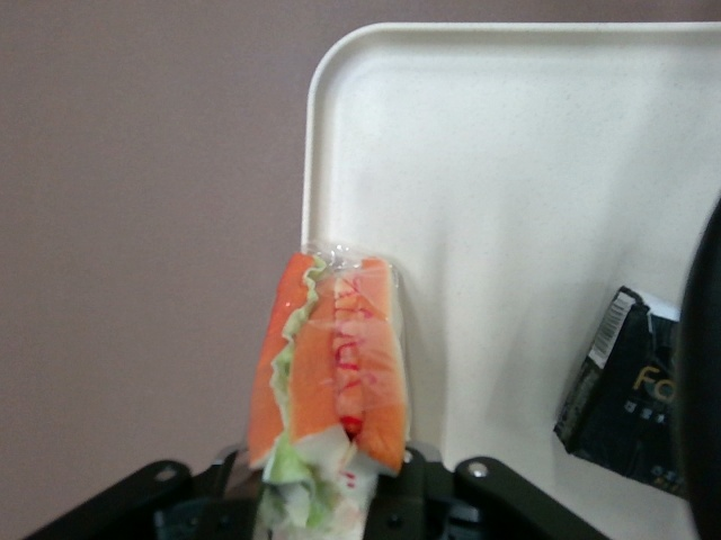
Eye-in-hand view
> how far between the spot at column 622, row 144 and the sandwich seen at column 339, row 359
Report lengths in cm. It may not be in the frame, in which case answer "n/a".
15.5 centimetres.
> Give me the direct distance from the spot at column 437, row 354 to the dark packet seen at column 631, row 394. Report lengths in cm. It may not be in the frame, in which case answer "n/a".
8.1 centimetres.
